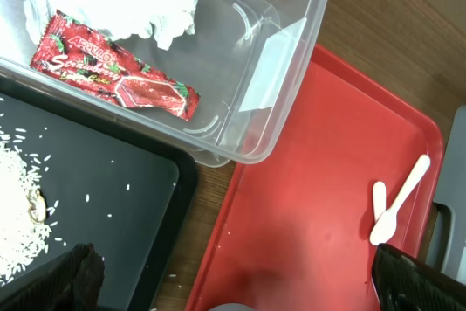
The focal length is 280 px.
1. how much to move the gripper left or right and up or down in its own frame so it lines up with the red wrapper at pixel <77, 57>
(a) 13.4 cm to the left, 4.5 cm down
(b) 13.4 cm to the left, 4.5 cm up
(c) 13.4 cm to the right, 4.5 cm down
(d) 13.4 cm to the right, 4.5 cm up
(b) 13.4 cm to the left, 4.5 cm up
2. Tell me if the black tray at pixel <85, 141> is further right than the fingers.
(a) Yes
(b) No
(b) No
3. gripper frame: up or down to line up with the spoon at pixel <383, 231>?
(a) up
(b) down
(b) down
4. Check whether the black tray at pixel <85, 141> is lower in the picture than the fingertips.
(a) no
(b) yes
(a) no
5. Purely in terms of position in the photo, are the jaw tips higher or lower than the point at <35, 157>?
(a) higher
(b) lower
(b) lower
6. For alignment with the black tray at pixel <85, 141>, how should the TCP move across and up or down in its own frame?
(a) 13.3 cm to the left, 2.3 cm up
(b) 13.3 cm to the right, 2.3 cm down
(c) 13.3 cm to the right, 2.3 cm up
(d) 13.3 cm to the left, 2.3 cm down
(d) 13.3 cm to the left, 2.3 cm down
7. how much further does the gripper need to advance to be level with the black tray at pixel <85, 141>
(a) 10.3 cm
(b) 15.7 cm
(b) 15.7 cm
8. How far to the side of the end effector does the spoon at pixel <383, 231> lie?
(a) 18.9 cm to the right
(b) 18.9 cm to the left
(a) 18.9 cm to the right
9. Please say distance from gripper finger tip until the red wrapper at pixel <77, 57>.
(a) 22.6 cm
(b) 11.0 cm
(a) 22.6 cm
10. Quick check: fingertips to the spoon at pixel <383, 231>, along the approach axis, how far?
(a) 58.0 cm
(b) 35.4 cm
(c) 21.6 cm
(c) 21.6 cm
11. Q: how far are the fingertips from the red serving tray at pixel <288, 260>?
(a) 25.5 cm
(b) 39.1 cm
(a) 25.5 cm
